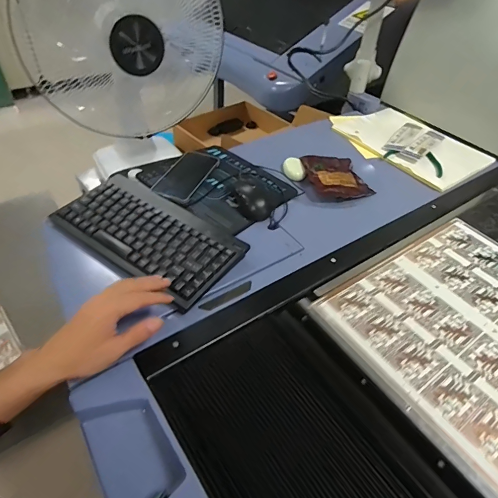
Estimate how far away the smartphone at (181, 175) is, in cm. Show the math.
Edges: (205, 153), (167, 198)
Physical size across the view: about 11.3 cm
Size in the image = sqrt((205 - 167)^2 + (198 - 153)^2) = 59 px
Focal length: about 360 px
Distance from the camera = focal length * physical size / size in the image = 360 * 11.3 / 59 = 68.9 cm
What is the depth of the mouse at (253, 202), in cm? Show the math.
Edges: (253, 179), (253, 221)
Physical size across the view: about 7.5 cm
Size in the image = 221 - 179 = 42 px
Distance from the camera = focal length * physical size / size in the image = 360 * 7.5 / 42 = 64.3 cm
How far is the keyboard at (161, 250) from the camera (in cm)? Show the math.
Edges: (87, 192), (217, 282)
Physical size across the view: about 24.7 cm
Size in the image = sqrt((217 - 87)^2 + (282 - 192)^2) = 158 px
Distance from the camera = focal length * physical size / size in the image = 360 * 24.7 / 158 = 56.3 cm
